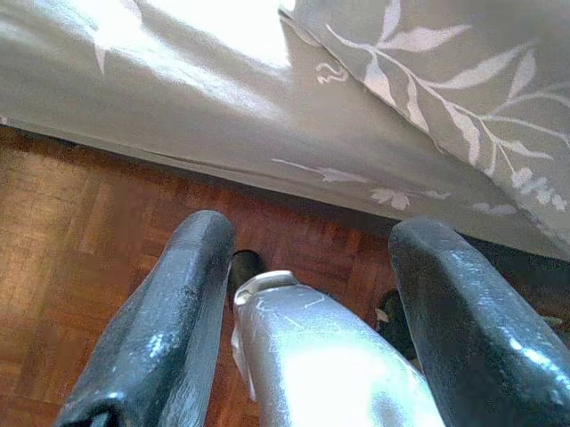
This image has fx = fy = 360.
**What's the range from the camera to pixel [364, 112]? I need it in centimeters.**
22.6

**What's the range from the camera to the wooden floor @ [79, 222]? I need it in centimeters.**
63.8

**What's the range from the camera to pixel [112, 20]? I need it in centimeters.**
21.2

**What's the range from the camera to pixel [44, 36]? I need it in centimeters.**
22.1

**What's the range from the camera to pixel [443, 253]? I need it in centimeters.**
7.4

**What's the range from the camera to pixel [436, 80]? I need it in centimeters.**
21.6

